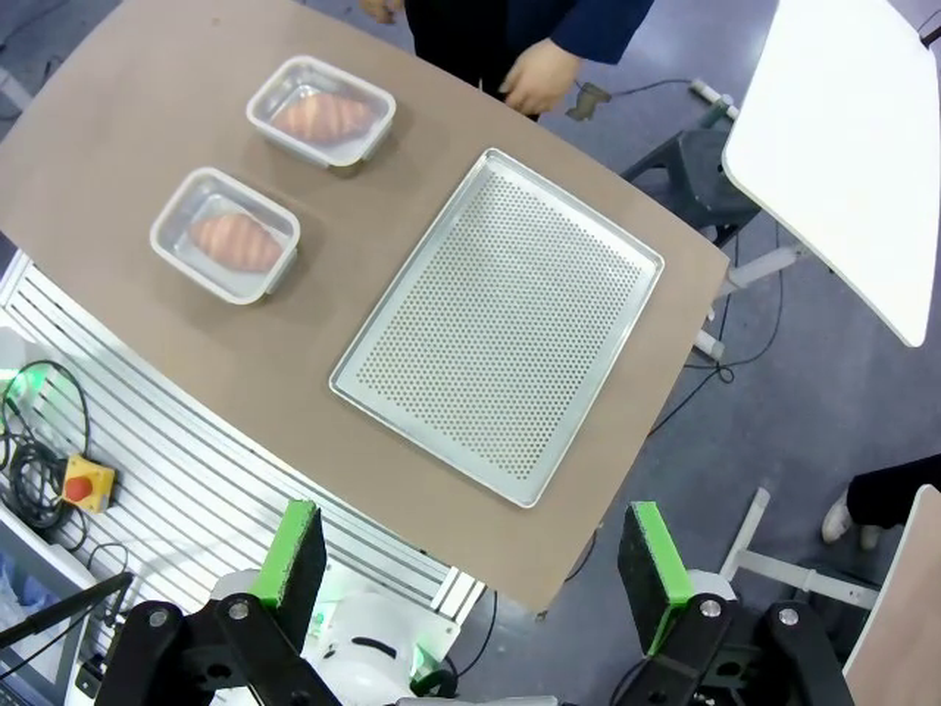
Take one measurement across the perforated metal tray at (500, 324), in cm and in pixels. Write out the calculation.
Physical size ≈ 31.0 cm
Opposite edges: (405, 264), (602, 387)
Size in pixels = sqrt((602 - 405)^2 + (387 - 264)^2) = 232 px
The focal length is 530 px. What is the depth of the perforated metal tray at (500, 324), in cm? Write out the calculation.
Distance from the camera = focal length * physical size / size in pixels = 530 * 31.0 / 232 = 70.8 cm
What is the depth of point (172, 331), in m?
0.64
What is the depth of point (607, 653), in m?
1.55
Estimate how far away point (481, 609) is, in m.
1.51
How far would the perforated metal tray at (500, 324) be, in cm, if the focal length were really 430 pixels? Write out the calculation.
Distance from the camera = focal length * physical size / size in pixels = 430 * 31.0 / 232 = 57.5 cm
